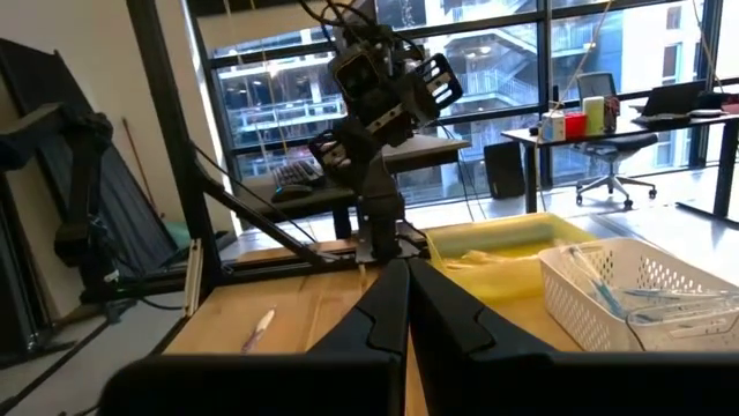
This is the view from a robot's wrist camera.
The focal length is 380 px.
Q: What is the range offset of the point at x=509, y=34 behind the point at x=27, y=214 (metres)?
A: I'd say 1.14 meters.
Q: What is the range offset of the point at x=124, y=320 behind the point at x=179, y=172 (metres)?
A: I'd say 1.71 meters.
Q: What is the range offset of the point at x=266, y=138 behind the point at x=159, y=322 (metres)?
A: I'd say 1.27 meters.
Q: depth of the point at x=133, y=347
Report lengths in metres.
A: Close to 2.08 meters.
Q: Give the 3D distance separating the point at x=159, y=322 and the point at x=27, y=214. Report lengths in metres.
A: approx 1.05 meters
